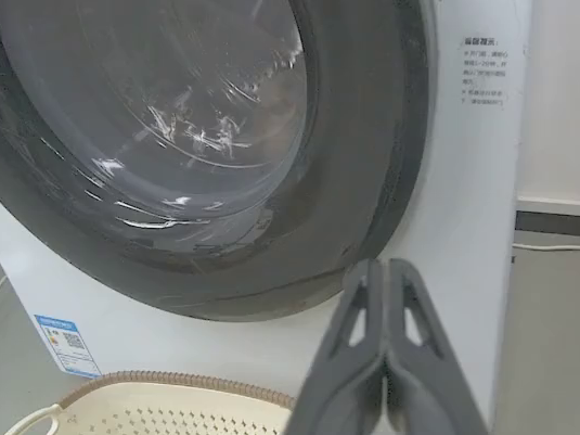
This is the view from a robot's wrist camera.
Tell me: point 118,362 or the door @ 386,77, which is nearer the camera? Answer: The door @ 386,77.
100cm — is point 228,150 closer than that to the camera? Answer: Yes.
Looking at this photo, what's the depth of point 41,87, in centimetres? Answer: 55.6cm.
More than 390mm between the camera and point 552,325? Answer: Yes.
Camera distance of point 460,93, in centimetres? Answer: 37.1cm.
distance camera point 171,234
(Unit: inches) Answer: 20.7in.
